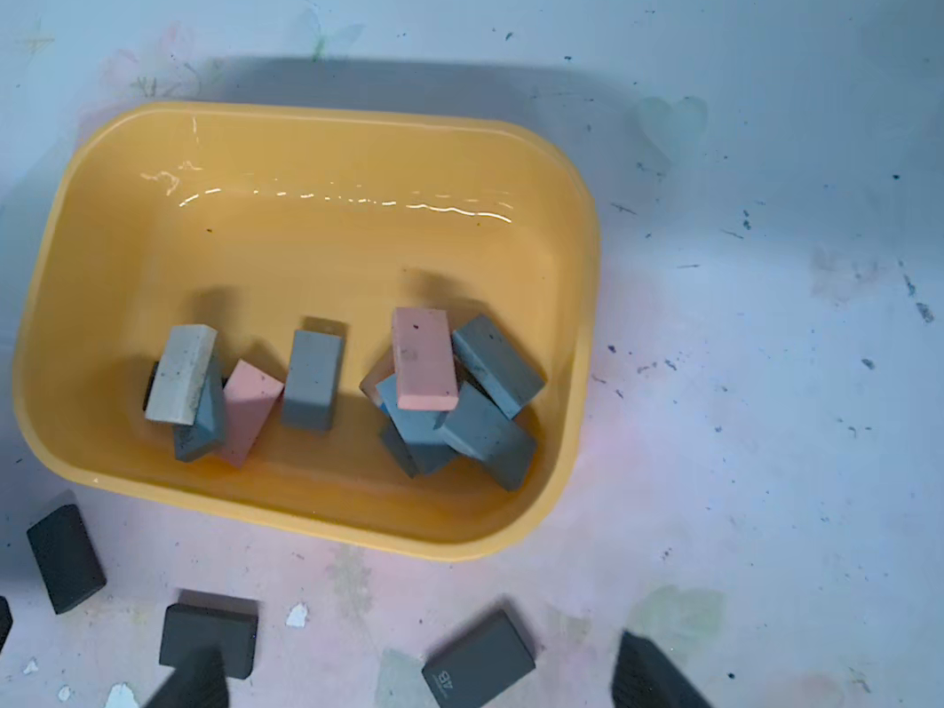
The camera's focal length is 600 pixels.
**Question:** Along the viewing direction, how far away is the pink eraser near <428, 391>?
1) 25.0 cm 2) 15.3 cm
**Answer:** 1

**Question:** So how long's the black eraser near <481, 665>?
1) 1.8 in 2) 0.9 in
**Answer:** 1

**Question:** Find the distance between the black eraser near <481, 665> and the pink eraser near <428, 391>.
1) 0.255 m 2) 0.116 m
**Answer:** 2

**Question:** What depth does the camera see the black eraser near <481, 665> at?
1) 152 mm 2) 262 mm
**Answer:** 2

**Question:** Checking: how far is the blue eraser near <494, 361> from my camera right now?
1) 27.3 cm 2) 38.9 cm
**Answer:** 1

